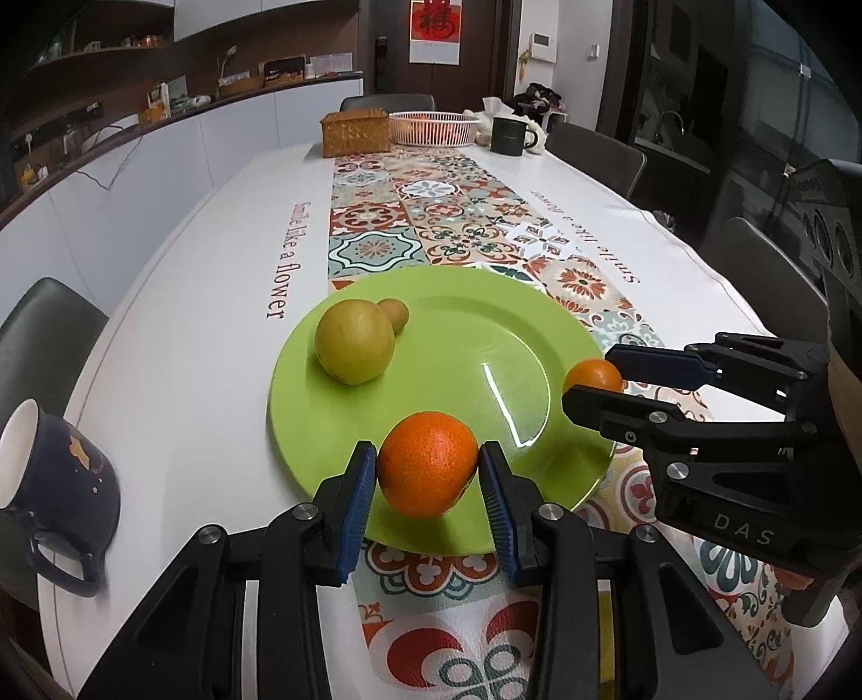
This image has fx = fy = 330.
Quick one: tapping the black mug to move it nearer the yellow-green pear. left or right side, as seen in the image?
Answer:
right
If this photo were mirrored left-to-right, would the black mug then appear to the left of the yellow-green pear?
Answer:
yes
